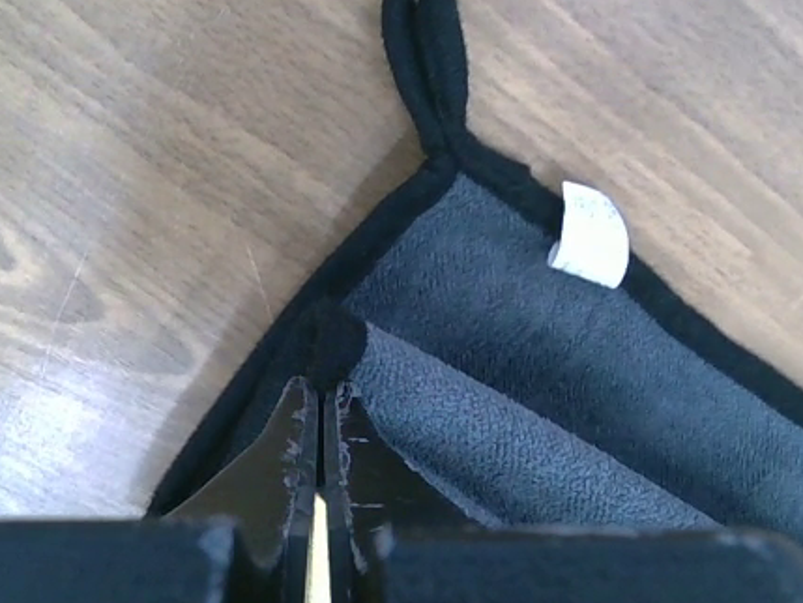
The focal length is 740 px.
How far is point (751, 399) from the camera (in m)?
0.212
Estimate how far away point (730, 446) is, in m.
0.215
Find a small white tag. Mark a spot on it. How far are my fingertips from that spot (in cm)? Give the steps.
Where the fingertips would meet: pixel (318, 384), depth ≈ 14.9 cm
Small white tag: pixel (592, 250), depth ≈ 18.6 cm
Forward = object depth - fingertip depth = 18.6 - 14.9 = 3.7 cm
Right of the fingertips ≈ 6.9 cm
Down from the fingertips ≈ -2.9 cm
Distance = √(forward² + right² + down²) = √(3.7² + 6.9² + (-2.9)²) = 8.3 cm
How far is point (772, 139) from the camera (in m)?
0.194
